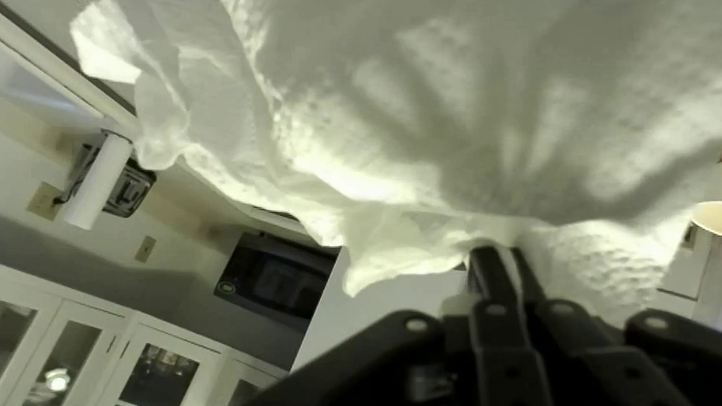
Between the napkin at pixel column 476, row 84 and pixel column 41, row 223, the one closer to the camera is the napkin at pixel column 476, row 84.
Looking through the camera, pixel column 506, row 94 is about 0.15 m away.
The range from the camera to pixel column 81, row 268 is 2.40 m.
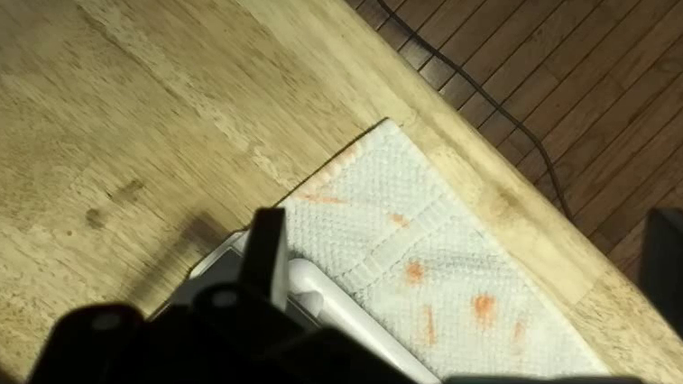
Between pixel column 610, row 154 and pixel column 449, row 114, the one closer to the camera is pixel column 449, row 114.
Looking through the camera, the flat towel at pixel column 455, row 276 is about 0.43 m away.
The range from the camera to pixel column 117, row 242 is 0.41 m.
